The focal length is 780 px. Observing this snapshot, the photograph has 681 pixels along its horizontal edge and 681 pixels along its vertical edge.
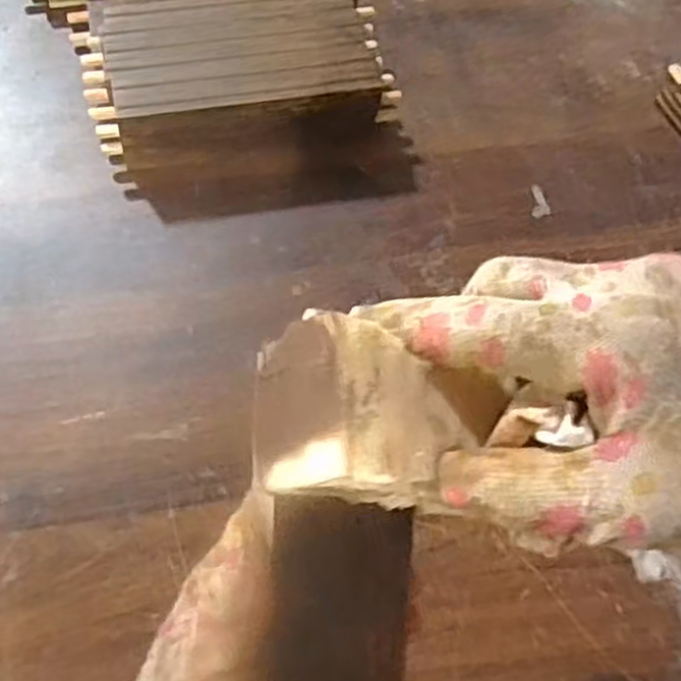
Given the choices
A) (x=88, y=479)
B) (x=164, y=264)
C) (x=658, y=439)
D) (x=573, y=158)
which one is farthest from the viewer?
(x=573, y=158)

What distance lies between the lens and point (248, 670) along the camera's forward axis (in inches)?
11.02

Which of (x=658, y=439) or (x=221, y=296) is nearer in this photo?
(x=658, y=439)

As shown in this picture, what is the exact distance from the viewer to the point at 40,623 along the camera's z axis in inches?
16.96

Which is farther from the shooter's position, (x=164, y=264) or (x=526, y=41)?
(x=526, y=41)

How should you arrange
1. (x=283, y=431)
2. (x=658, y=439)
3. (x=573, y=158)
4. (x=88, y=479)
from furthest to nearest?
1. (x=573, y=158)
2. (x=88, y=479)
3. (x=283, y=431)
4. (x=658, y=439)

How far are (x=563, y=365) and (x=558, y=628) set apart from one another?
0.293 m

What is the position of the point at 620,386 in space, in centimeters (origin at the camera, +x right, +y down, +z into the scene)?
(7.4, 1.1, 22.5)

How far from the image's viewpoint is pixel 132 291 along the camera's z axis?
19.37 inches

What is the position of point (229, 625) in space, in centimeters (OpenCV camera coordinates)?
(-3.9, 9.5, 27.4)

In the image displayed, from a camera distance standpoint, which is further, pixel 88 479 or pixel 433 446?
pixel 88 479

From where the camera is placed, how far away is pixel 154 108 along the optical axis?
47.0 centimetres

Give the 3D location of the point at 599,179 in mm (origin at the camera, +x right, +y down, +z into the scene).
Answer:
(181, -116, 571)

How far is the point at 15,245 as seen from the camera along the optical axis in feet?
1.615

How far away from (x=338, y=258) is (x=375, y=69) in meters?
0.128

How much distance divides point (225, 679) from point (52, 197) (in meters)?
0.350

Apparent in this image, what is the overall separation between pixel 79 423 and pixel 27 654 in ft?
0.409

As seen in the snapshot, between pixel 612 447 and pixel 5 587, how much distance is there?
0.346 m

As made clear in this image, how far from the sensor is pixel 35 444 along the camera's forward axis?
1.501ft

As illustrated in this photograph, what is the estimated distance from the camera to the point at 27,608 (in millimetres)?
432

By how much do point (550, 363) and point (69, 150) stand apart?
16.02 inches

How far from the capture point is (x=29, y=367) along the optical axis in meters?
0.468

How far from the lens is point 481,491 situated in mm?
243
